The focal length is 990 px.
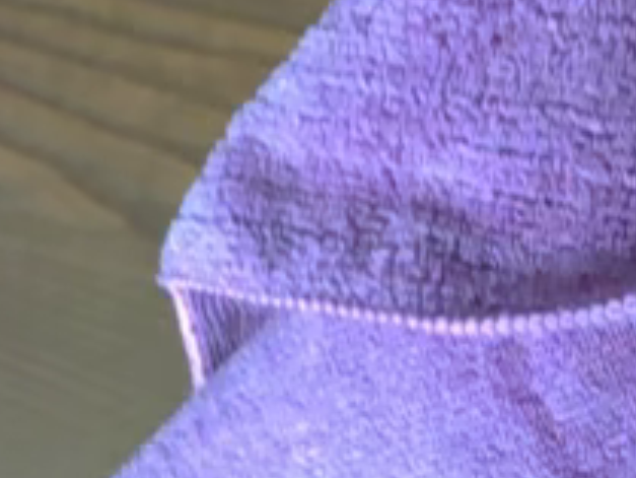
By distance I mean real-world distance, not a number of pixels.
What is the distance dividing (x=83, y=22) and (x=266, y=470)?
0.436ft

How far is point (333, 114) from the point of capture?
173 millimetres

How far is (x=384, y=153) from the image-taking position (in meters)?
0.168

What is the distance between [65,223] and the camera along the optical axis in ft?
0.905

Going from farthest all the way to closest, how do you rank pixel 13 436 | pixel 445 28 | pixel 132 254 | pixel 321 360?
pixel 13 436
pixel 132 254
pixel 321 360
pixel 445 28

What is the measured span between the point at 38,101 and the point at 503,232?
165 mm

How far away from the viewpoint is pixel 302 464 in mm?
190

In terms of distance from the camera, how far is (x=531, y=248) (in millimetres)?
154

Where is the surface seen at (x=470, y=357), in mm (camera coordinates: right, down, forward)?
(26, 20, 167)

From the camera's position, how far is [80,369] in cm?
27.5

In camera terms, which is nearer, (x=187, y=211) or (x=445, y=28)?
(x=445, y=28)

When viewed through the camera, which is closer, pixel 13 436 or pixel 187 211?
pixel 187 211

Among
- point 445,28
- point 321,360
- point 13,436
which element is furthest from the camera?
point 13,436

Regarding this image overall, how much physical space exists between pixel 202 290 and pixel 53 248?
0.313 ft

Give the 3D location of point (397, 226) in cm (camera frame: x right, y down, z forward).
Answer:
(1.4, -0.2, 16.7)

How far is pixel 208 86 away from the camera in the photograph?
0.239m

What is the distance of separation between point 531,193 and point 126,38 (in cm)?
13.7

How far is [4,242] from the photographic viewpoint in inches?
11.55

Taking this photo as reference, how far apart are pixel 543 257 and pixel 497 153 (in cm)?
1.8

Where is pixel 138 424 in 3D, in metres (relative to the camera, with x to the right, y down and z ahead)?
(-0.043, 0.046, 0.261)

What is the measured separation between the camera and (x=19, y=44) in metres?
0.285

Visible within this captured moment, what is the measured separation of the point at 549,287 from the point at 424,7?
5.0 cm
